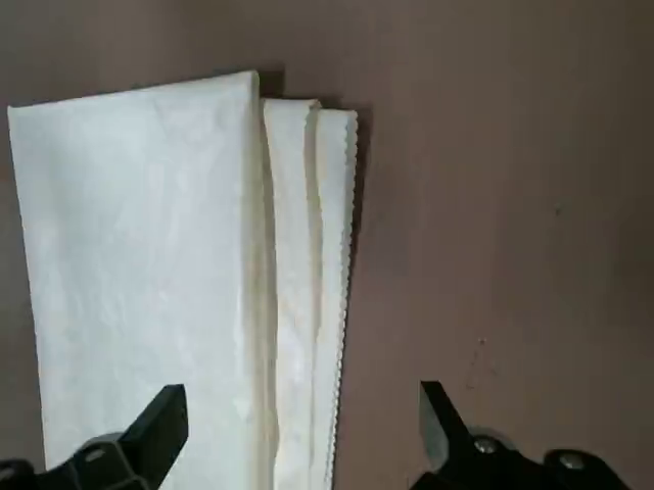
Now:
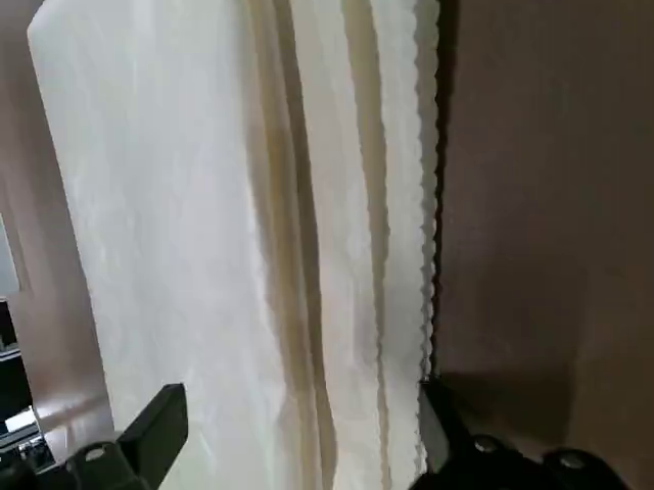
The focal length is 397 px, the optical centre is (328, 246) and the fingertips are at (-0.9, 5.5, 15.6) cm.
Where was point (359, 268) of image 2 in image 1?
[304, 333]
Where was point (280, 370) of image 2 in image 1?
[249, 392]
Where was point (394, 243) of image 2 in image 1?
[325, 318]
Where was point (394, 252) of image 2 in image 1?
[324, 324]
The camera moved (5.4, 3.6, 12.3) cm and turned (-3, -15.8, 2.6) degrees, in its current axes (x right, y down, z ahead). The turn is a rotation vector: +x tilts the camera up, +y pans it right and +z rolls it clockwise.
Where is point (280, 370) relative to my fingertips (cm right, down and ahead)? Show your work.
Match in image 1: (249, 392)
Lens distortion: small
With the camera's turn undone = (249, 392) rotated by (3, 15.8, -2.6) degrees = (366, 368)
Parallax in x = 366 - 280 = 86 px
Pixels from centre = 366 - 328 = 38 px
Depth = (focal length * move right - pixels from centre * move ahead) / parallax = (397 * 5.4 - 38 * 12.3) / 86 = (2143.8 - 467.4) / 86 = 1676.4 / 86 = 19.5 cm
Right of the camera = (x - centre x) * depth / focal length = (280 - 328) * 19.5 / 397 = -2.4 cm
Down from the camera = (y - centre y) * depth / focal length = (370 - 246) * 19.5 / 397 = 6.1 cm
Offset = (right, down, depth) - fingertips = (-2.4, 6.1, 19.5) - (-0.9, 5.5, 15.6) = (-1.5, 0.6, 3.9) cm
Would the fingertips close on that exact spot? no
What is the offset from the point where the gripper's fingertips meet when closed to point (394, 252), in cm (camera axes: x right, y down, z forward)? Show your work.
Match in image 1: (324, 324)
Lens distortion: small
With the camera's turn undone = (324, 324) rotated by (3, 15.8, -2.6) degrees = (439, 303)
Parallax in y = 303 - 252 = 51 px
Pixels from centre = 303 - 246 = 57 px
Depth = (focal length * move down - pixels from centre * move ahead) / parallax = (397 * 3.6 - 57 * 12.3) / 51 = (1429.2 - 701.1) / 51 = 728.1 / 51 = 14.3 cm
Right of the camera = (x - centre x) * depth / focal length = (394 - 328) * 14.3 / 397 = 2.4 cm
Down from the camera = (y - centre y) * depth / focal length = (252 - 246) * 14.3 / 397 = 0.2 cm
Offset = (right, down, depth) - fingertips = (2.4, 0.2, 14.3) - (-0.9, 5.5, 15.6) = (3.3, -5.3, -1.3) cm
Would the fingertips close on that exact spot? no
